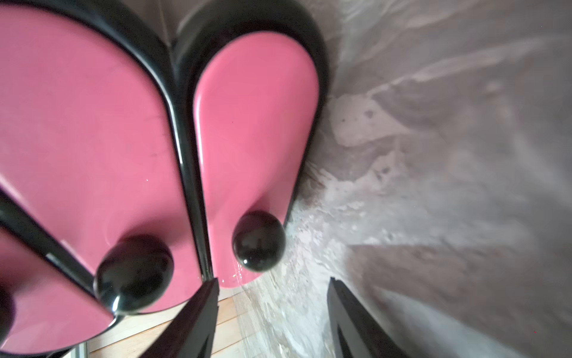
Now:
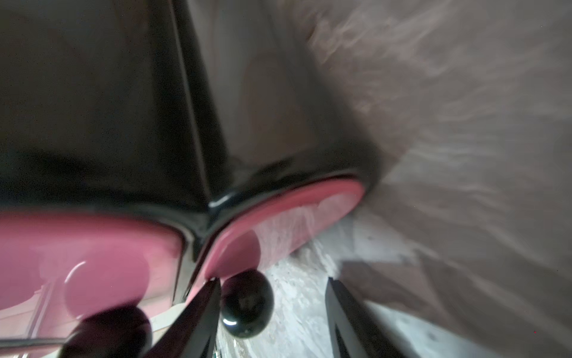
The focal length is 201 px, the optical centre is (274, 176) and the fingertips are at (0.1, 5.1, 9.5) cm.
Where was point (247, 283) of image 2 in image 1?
[252, 219]
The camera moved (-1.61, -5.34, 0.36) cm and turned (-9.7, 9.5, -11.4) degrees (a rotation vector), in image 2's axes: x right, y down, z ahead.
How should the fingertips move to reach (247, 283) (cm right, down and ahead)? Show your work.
Same point in image 1: (252, 219)
Lens distortion: small
With the camera's turn undone = (252, 219) rotated by (9.7, -9.5, 11.4) degrees = (213, 177)
Disparity in y = 177 - 283 = -106 px
Pixels from centre = 177 - 176 = 1 px
Depth = (focal length * move down - pixels from centre * move ahead) / disparity = (201 * (-5.34) - 1 * 0.36) / (-106) = (-1073.34 - 0.36) / (-106) = -1073.7 / (-106) = 10.1 cm
Right of the camera ~ -1.4 cm
Down from the camera ~ 5.0 cm
From the fingertips = (right, down, depth) - fingertips = (-1.4, 5.0, 10.1) - (0.1, 5.1, 9.5) = (-1.5, -0.1, 0.6) cm
If I closed now, would that point be between the fingertips? maybe
